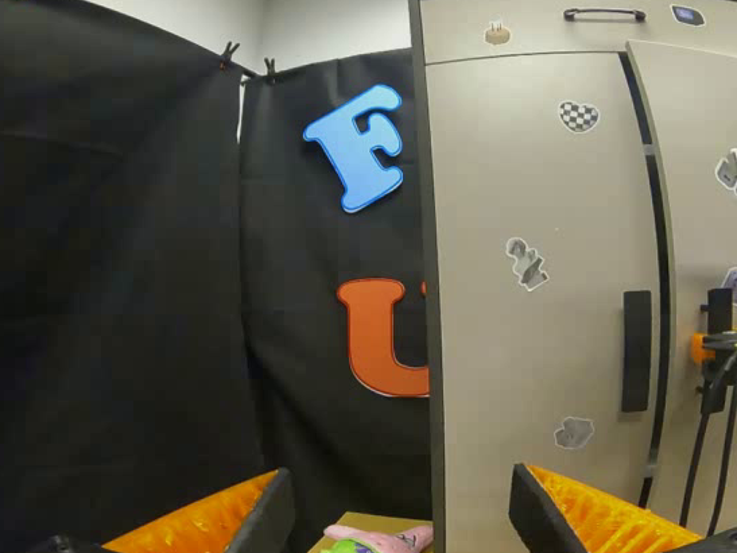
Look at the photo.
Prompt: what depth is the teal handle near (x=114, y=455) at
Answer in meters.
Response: Can't see any teal handle.

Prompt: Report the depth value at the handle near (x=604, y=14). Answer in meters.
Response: 0.399 m.

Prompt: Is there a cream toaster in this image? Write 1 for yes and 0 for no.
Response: 0

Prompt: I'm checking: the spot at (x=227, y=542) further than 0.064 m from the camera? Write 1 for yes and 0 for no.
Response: 1

